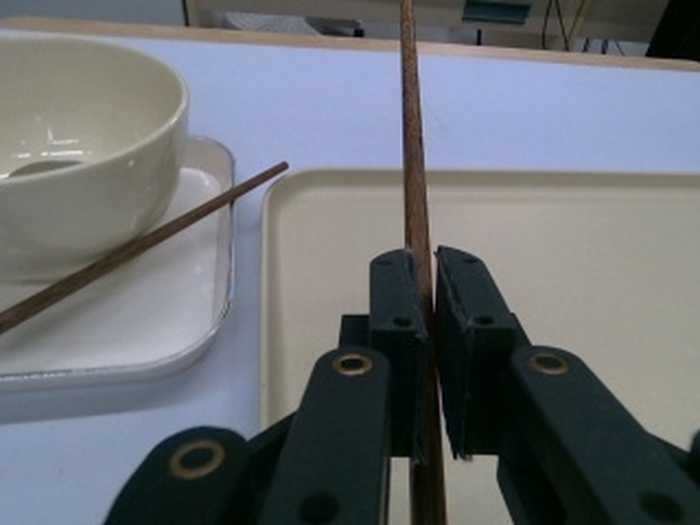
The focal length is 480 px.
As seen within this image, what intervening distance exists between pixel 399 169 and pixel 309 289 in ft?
0.328

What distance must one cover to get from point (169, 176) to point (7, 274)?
0.067 meters

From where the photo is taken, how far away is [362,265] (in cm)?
22.7

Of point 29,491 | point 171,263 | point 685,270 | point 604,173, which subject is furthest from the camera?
point 604,173

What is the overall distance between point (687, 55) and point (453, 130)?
3.930ft

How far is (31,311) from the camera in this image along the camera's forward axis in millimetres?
167

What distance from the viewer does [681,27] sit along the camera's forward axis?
115.9cm

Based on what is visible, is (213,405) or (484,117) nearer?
(213,405)

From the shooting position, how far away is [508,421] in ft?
0.246

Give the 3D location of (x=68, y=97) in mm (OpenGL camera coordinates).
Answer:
(-132, 78, -230)

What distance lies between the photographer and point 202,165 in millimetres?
267

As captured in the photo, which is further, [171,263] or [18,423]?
[171,263]

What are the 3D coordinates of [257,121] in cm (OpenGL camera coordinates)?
(-6.2, 9.4, -32.1)

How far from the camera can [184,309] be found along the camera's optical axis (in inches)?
7.82

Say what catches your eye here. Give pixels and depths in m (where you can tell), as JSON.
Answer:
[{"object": "loose stick", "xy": [97, 267], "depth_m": 0.182}, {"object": "held chopstick", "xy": [412, 141]}]

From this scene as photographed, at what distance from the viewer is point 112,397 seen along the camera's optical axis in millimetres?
171

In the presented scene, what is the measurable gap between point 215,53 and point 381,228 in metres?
0.245

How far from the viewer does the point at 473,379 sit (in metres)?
0.077
